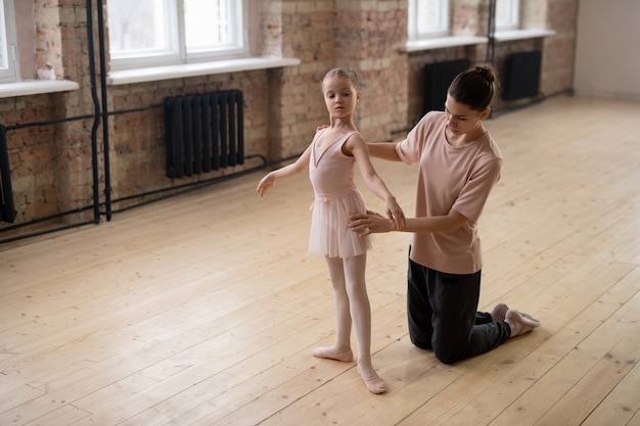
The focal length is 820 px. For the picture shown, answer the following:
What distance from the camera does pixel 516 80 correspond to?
10422 millimetres

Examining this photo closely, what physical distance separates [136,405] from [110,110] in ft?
9.93

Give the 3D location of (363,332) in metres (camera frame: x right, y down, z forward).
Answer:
(0.17, 0.46, 3.14)

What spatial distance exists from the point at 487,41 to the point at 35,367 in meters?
7.39

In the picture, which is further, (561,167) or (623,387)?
(561,167)

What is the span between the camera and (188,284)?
14.2 ft

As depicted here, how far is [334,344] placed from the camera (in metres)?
3.43

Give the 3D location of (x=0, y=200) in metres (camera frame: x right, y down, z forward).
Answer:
(-1.92, -0.07, 4.93)

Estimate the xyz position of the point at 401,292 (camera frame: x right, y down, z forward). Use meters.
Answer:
(0.42, 0.41, 4.21)

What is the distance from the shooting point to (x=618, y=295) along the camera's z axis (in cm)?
416

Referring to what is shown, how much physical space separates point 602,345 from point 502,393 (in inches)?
27.4

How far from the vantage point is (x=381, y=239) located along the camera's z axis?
5.13 m

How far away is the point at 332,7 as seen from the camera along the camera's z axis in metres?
7.44

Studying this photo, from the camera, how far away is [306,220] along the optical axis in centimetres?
556

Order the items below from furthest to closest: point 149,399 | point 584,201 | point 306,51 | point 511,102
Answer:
point 511,102 > point 306,51 > point 584,201 > point 149,399

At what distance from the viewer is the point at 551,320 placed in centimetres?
385

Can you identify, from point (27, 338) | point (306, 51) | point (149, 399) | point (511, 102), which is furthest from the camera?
point (511, 102)

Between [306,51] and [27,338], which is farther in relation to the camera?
[306,51]

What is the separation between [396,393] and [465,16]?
7.20 meters

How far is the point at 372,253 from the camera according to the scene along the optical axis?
15.9 feet

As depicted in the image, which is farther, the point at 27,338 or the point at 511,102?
the point at 511,102

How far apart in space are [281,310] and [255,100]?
10.8ft

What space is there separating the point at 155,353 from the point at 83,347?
0.33 metres
